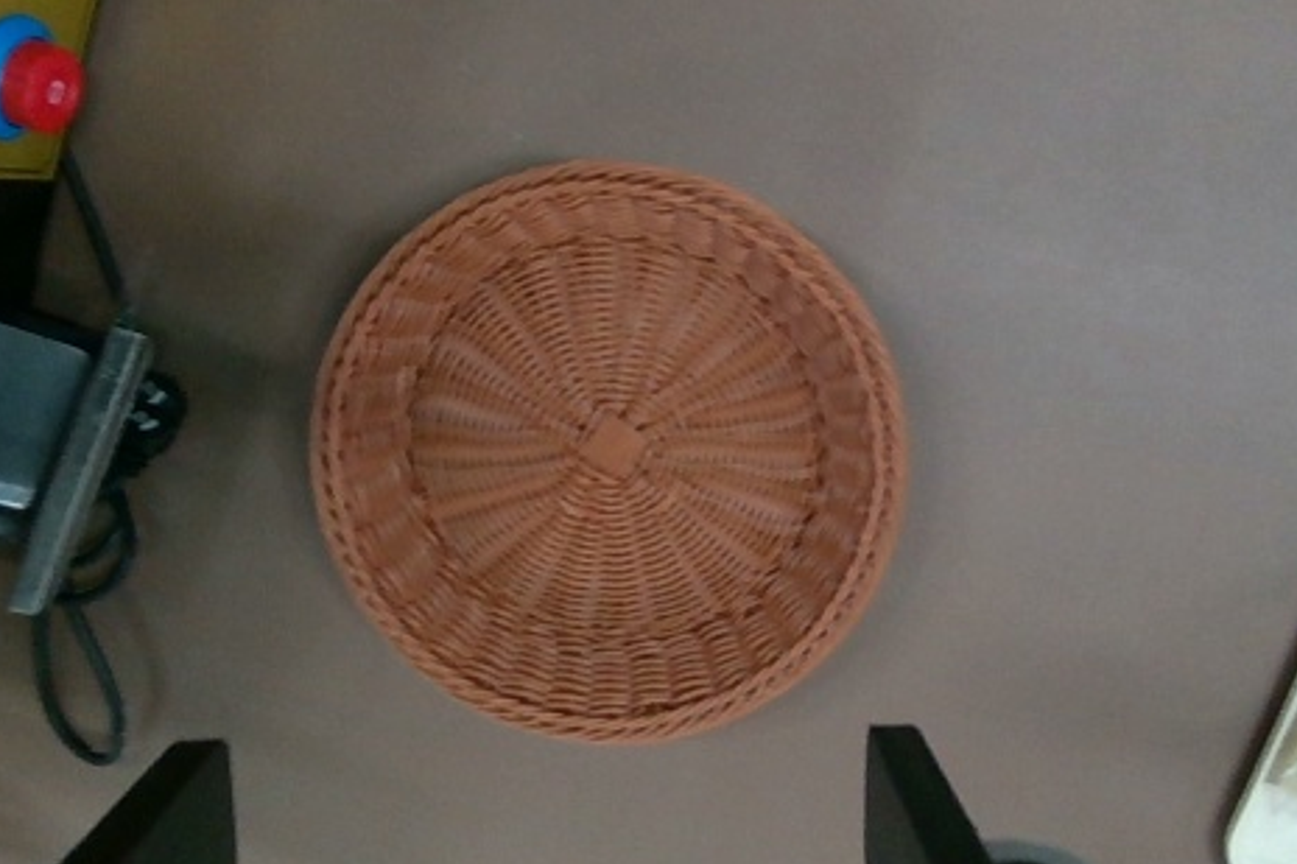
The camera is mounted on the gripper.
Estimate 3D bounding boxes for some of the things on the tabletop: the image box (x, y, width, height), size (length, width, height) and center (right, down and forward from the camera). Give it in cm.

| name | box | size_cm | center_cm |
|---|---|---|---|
| brown wicker basket | [313, 162, 593, 579] | [28.3, 28.2, 5.8] | [-1.8, 1.0, 56.2] |

